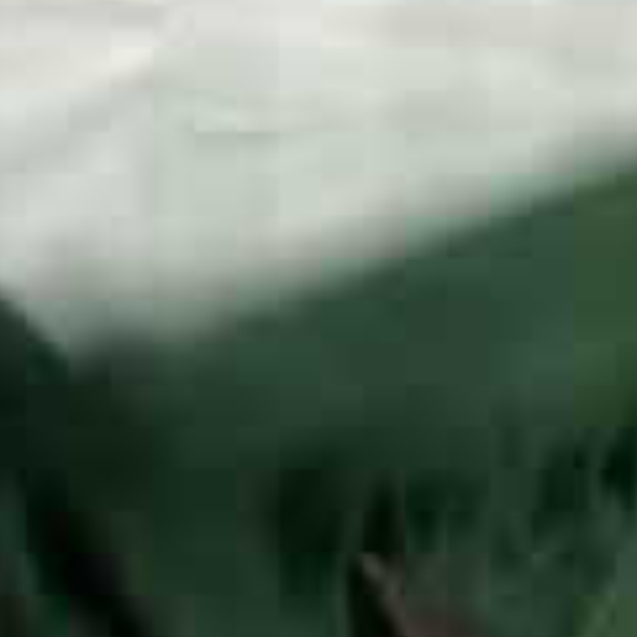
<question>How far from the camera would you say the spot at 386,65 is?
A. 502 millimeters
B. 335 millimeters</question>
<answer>B. 335 millimeters</answer>
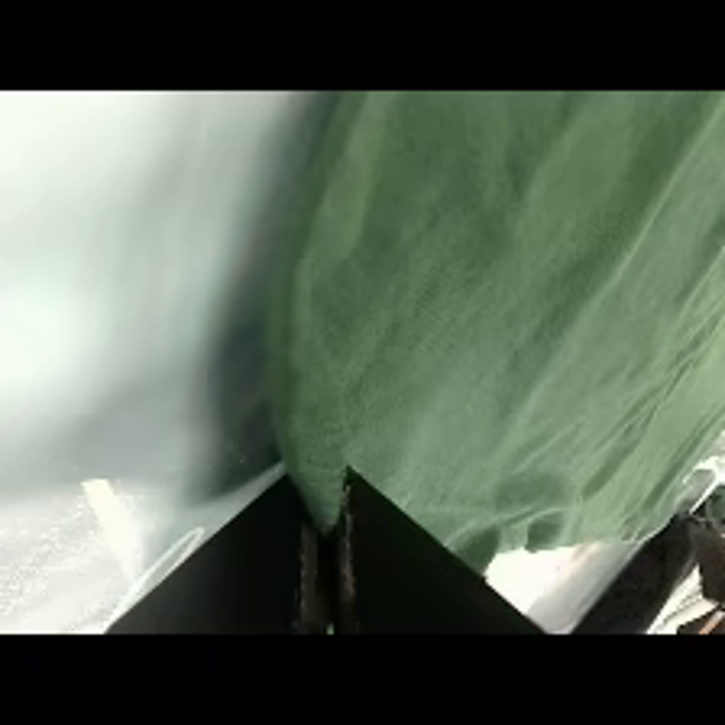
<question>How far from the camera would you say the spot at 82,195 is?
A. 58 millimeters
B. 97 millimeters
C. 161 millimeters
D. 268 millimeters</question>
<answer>B. 97 millimeters</answer>
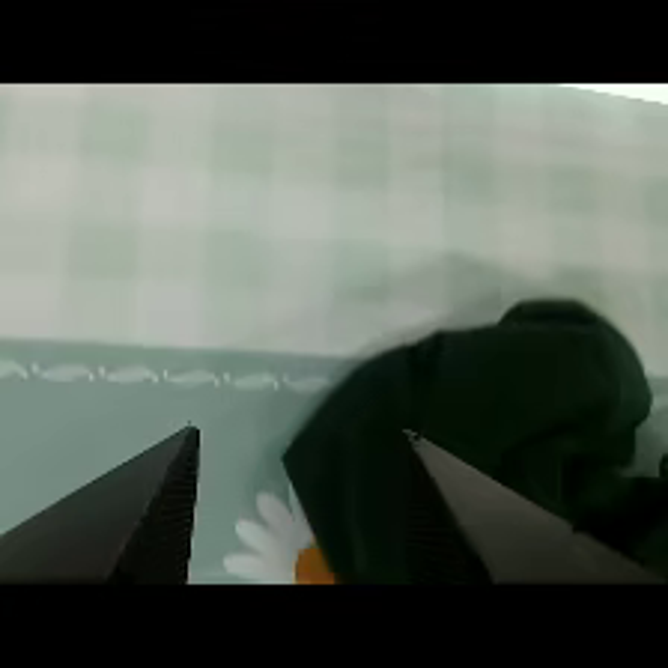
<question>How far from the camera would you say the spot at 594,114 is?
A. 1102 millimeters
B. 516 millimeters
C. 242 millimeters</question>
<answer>B. 516 millimeters</answer>
